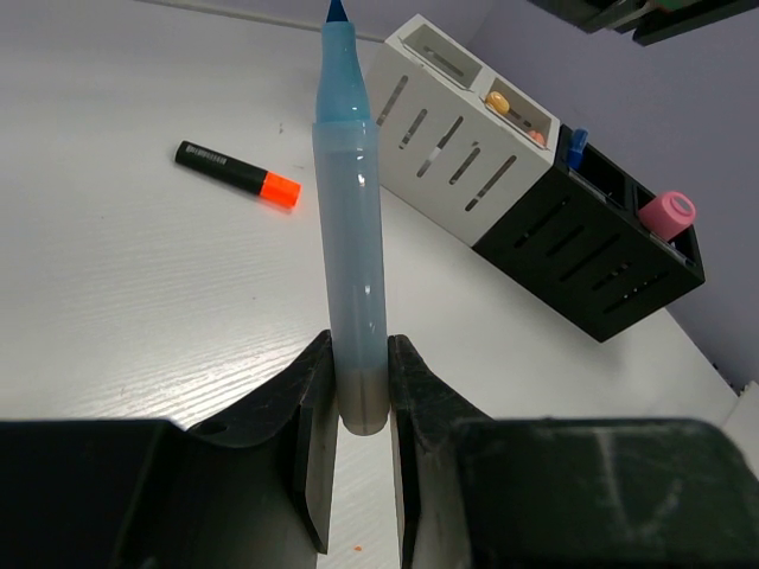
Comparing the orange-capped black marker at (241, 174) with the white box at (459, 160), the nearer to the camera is the orange-capped black marker.
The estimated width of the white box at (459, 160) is 19 centimetres.
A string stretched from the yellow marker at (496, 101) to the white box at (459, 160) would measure 6 centimetres.
